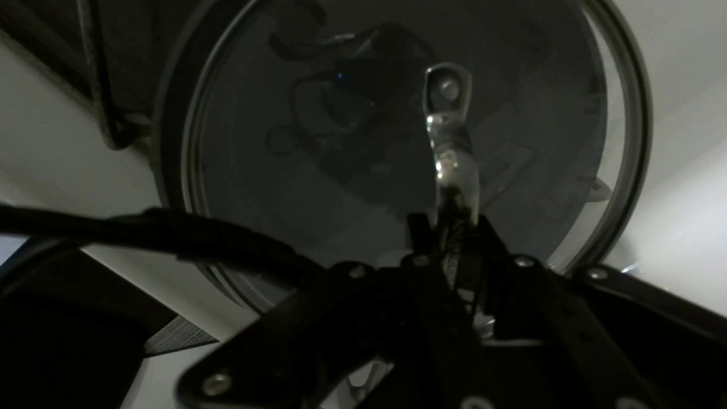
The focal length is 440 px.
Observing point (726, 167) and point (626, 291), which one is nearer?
point (626, 291)

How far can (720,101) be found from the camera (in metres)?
0.309

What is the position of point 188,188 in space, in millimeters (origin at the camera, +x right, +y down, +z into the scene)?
(-80, -7, 201)

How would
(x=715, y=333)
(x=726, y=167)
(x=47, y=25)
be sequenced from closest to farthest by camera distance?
(x=715, y=333), (x=47, y=25), (x=726, y=167)

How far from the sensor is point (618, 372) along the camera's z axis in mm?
79

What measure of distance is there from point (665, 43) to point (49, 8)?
0.364m

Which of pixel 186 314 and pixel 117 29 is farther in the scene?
pixel 186 314

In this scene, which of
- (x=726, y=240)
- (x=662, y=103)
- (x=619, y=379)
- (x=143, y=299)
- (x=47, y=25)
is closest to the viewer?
(x=619, y=379)

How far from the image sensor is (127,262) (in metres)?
0.287

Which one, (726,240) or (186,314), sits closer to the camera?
(186,314)

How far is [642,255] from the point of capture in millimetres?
366

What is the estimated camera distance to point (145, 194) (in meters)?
0.275

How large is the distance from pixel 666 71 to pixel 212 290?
346mm

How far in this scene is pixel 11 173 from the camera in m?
0.251

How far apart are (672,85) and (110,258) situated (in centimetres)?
39.1

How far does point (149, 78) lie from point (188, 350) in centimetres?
41.5

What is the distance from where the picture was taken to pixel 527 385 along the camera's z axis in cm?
8.8

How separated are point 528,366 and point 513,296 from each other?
0.086 ft

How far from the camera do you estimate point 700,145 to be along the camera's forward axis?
324mm

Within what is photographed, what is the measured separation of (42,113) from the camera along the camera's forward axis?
244mm

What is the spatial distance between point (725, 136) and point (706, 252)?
109 millimetres

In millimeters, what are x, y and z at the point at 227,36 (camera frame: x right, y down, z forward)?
(-54, -66, 174)

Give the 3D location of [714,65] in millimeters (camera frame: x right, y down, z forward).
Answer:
(238, -95, 295)
